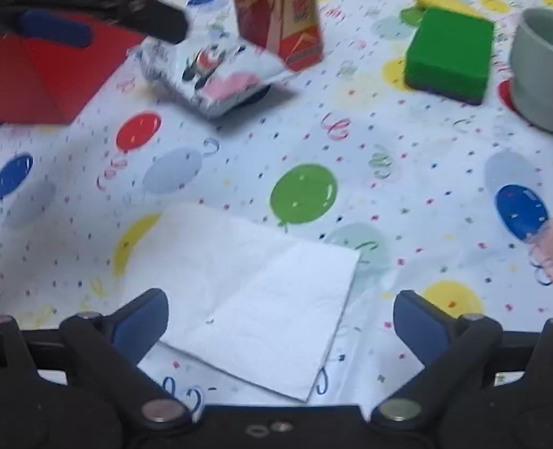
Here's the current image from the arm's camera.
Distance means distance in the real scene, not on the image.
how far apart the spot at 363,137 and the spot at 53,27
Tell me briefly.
Just about 8.8 inches.
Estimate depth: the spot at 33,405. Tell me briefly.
Roughly 2.1 inches.
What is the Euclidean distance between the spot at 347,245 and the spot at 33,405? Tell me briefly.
Straight line: 7.6 inches.
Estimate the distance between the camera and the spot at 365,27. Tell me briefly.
14.6 inches from the camera.
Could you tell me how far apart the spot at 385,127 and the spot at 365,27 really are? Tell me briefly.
It's about 6.3 inches.
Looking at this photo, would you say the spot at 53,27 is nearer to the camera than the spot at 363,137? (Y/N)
Y
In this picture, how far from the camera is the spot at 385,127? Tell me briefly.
Somewhere near 11.0 inches.
